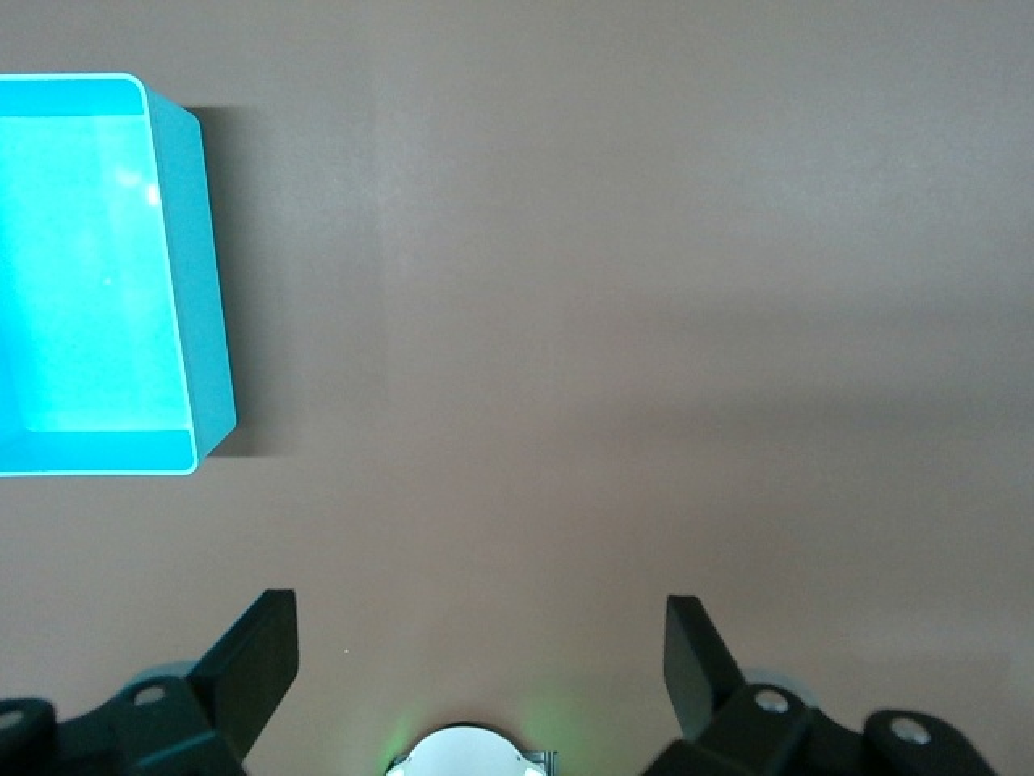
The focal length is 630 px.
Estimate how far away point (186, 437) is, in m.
0.62
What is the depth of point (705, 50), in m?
0.55
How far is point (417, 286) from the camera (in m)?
0.60
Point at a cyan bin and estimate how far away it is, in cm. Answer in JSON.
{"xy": [117, 387], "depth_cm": 62.7}
